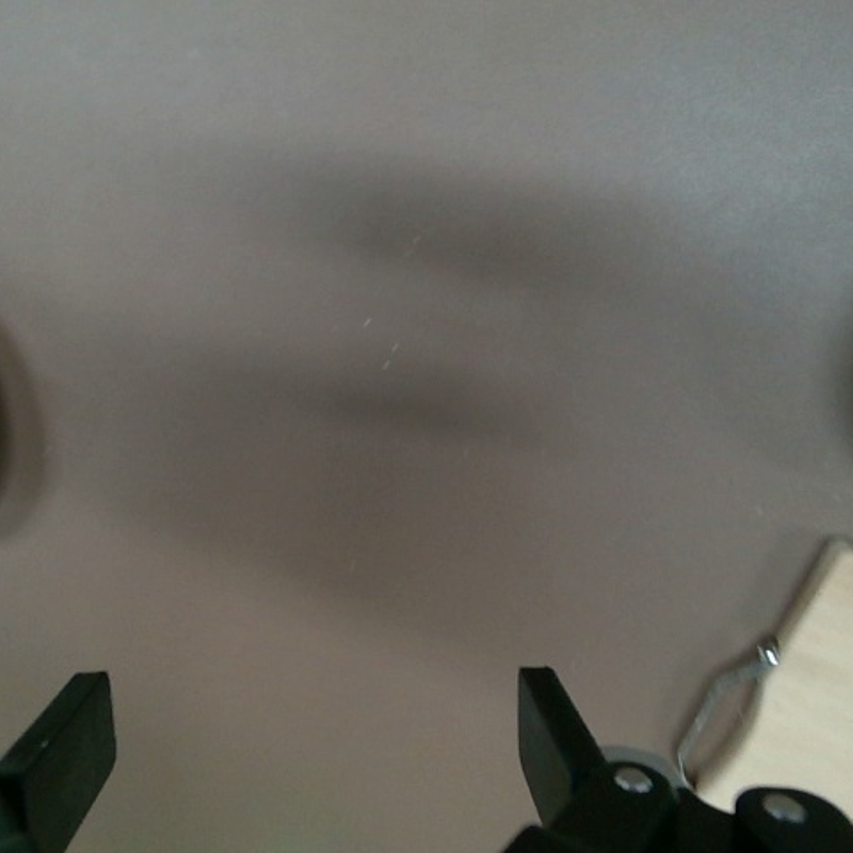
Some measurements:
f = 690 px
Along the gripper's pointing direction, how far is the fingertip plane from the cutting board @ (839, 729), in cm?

Approx. 15.1 cm.

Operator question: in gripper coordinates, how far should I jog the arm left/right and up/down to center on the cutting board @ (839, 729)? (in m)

Right: 0.242 m; down: 0.103 m.

